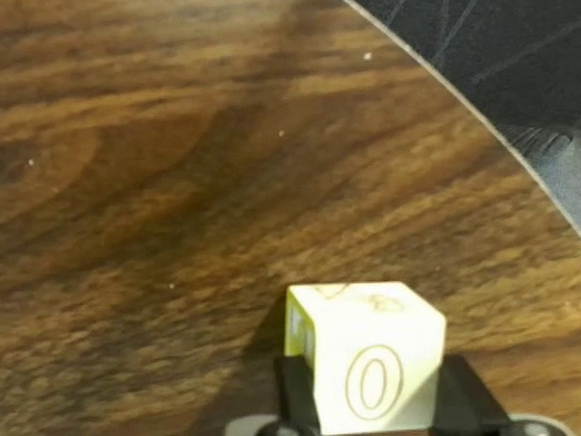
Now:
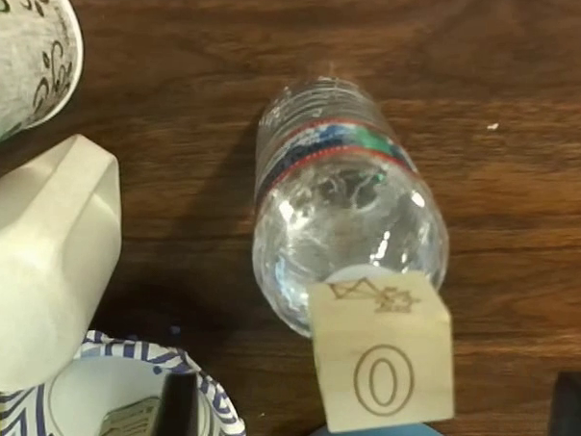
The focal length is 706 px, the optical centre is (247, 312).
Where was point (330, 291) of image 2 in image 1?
moved
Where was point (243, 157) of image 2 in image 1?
out of view
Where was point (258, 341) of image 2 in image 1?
out of view
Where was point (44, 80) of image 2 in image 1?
out of view
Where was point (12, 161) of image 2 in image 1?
out of view
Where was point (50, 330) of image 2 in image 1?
out of view
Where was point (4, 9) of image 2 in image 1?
out of view
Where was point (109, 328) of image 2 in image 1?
out of view
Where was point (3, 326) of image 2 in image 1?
out of view
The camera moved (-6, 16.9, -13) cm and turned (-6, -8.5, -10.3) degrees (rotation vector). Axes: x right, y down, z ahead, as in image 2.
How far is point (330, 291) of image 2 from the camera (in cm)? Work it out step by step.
In image 1: it moved, so can't triangulate
Depth by eye ≈ 17.4 cm
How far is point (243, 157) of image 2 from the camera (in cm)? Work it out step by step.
In image 1: out of view, so can't triangulate
Depth by eye ≈ 37.0 cm
